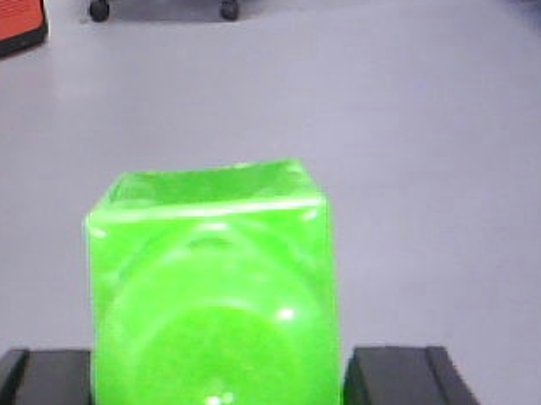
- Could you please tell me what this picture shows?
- A shiny, bright green block sits between two dark gripper fingers above a plain greyish floor, with part of an orange object and some black wheels at the top edge.
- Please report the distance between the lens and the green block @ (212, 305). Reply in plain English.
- The camera is separated from the green block @ (212, 305) by 0.09 m.
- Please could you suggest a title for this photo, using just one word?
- Cube
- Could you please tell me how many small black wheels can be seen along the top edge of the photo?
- There are two small black wheels.
